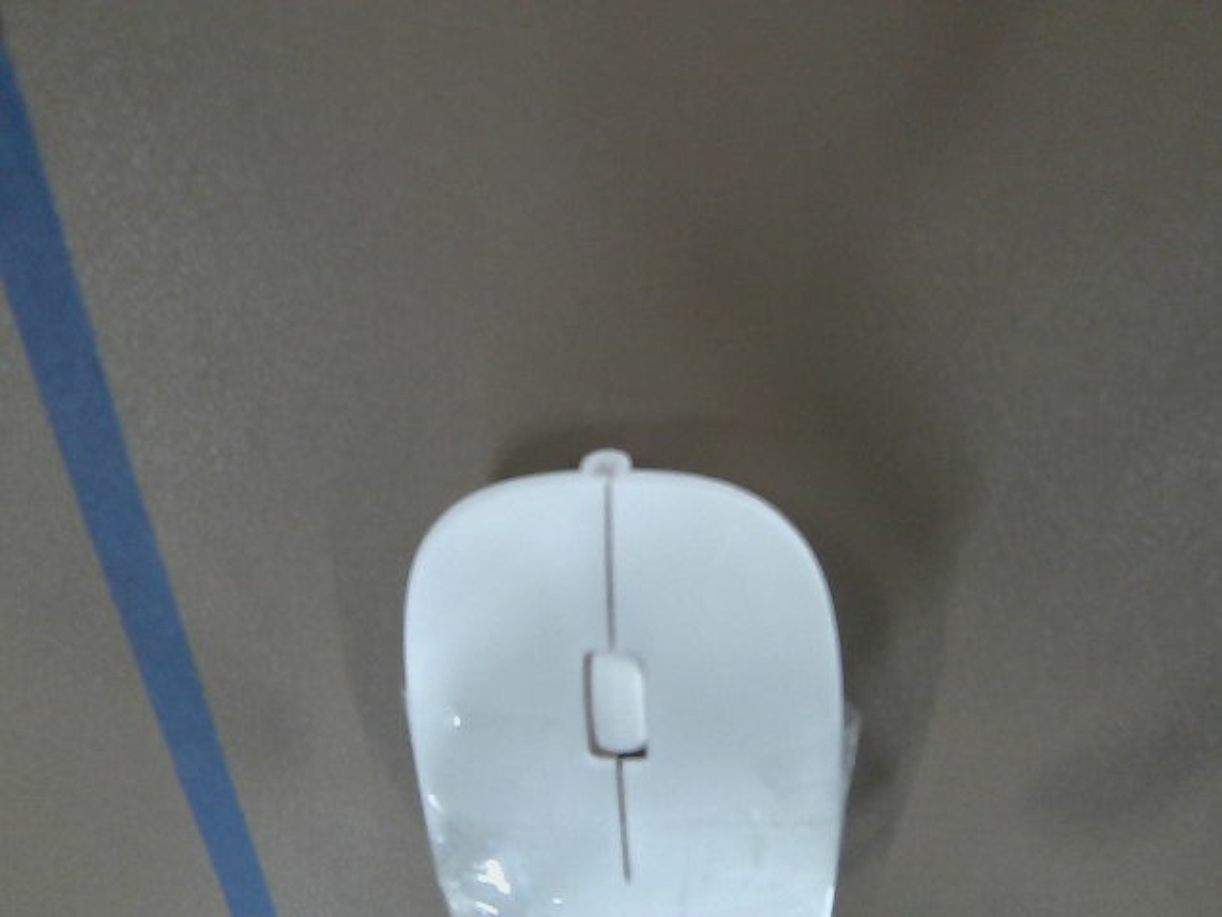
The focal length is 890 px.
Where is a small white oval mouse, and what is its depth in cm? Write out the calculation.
Pixel: (621, 648)
Opposite edges: (407, 683), (841, 683)
Apparent span = 841 − 407 = 434 px
True span ≈ 6.0 cm
Depth = focal length × true span / apparent span = 890 × 6.0 / 434 = 12.3 cm
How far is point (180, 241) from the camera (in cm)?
11.1
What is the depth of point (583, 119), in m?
0.099
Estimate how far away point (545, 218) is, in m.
0.105
